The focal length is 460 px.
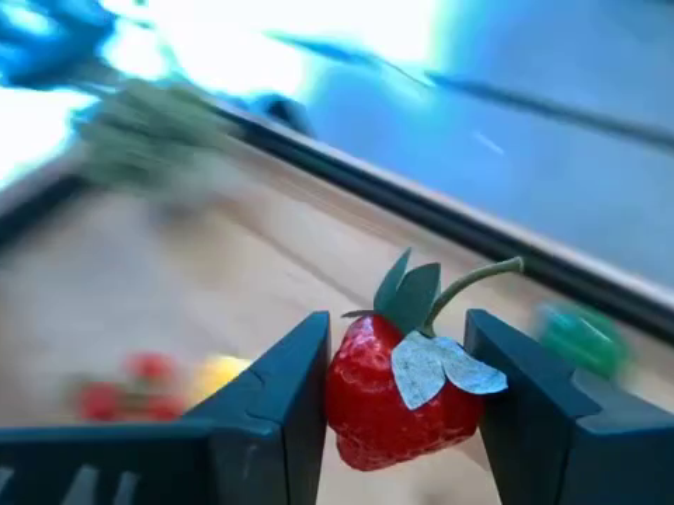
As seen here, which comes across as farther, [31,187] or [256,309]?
[31,187]

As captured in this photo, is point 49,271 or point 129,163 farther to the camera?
point 49,271

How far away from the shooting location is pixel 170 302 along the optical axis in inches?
17.55

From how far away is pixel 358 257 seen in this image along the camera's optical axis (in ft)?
1.401

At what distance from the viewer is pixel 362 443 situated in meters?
0.089

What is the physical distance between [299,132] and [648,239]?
78.5 cm

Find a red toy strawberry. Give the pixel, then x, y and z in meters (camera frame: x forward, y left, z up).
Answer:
(396, 382), at (0.085, -0.011, -0.024)

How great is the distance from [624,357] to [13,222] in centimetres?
65.9

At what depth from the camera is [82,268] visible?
1.676ft

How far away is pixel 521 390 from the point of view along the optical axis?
73 millimetres

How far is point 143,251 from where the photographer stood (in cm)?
50.7

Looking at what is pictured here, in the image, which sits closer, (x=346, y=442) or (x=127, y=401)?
(x=346, y=442)

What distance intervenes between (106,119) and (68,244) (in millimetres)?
177

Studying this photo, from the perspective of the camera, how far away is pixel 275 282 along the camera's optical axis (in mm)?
432

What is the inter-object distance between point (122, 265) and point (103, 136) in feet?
0.443

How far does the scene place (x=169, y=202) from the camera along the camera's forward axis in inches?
20.19

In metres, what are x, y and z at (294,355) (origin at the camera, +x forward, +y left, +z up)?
(0.082, 0.008, -0.018)

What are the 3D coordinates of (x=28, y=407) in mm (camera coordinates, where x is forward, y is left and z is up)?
(404, 266, -134)
